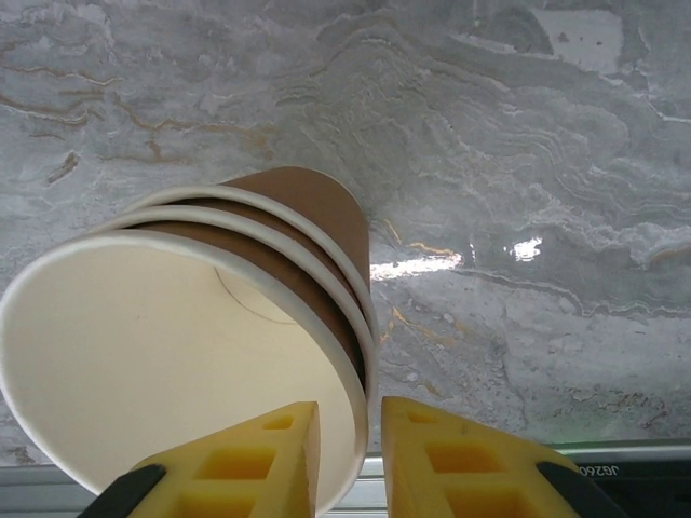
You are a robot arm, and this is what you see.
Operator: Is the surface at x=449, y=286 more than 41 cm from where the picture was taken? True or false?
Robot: false
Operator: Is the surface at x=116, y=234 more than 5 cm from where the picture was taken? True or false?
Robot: true
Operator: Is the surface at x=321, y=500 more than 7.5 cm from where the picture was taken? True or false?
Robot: true
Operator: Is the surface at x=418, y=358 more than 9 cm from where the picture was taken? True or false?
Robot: true
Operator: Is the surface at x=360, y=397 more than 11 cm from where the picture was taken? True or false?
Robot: false
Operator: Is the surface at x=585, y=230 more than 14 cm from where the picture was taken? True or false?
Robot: true
